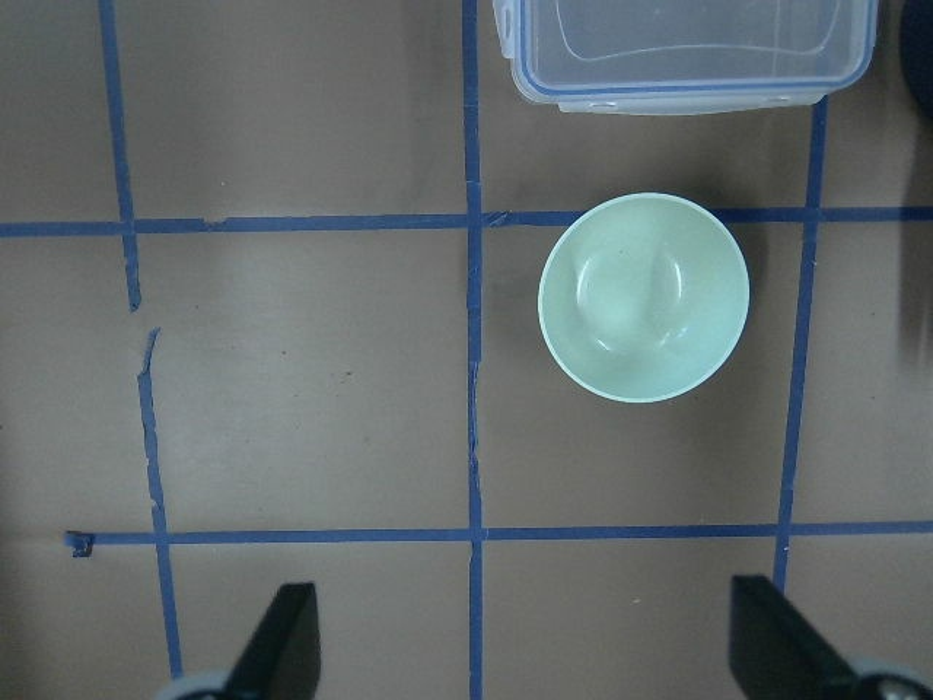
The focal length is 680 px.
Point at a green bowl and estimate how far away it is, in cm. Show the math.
Pixel: (643, 292)
Edges: (538, 297), (748, 297)
Apparent size = 748 − 538 = 210 px
True size ≈ 13.3 cm
Depth = focal length × true size ÷ apparent size = 680 × 13.3 ÷ 210 = 43.1 cm
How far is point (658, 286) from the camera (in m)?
0.476
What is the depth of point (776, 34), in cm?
38.0
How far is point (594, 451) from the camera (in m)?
0.509
